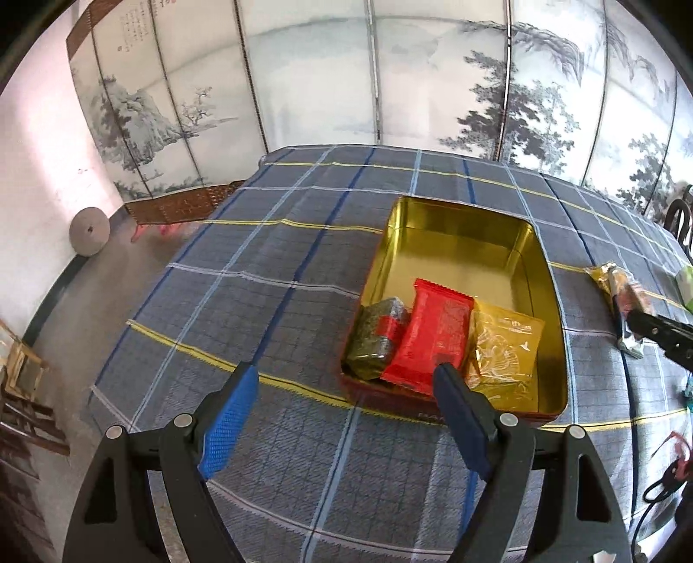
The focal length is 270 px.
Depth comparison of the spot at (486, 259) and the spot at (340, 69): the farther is the spot at (340, 69).
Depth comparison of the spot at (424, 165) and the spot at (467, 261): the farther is the spot at (424, 165).
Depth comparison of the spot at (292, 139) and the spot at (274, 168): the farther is the spot at (292, 139).
